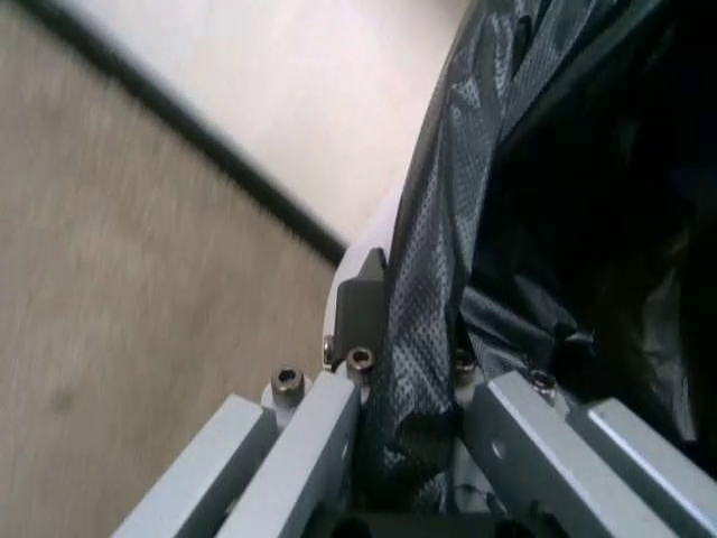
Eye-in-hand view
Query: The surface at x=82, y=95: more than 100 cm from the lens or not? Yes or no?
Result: no
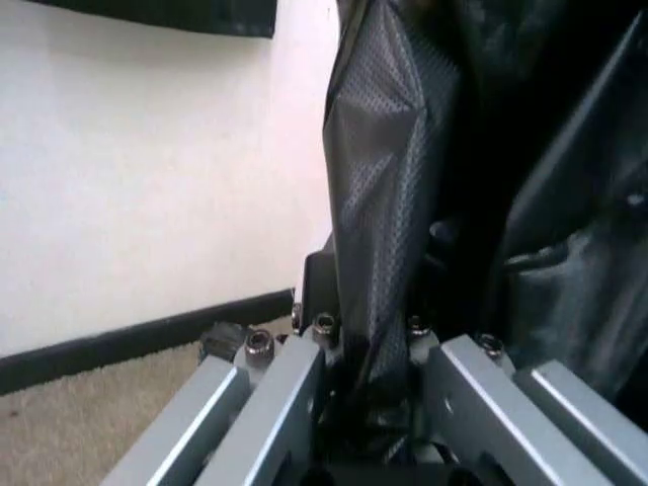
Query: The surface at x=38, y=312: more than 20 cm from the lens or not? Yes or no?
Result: yes
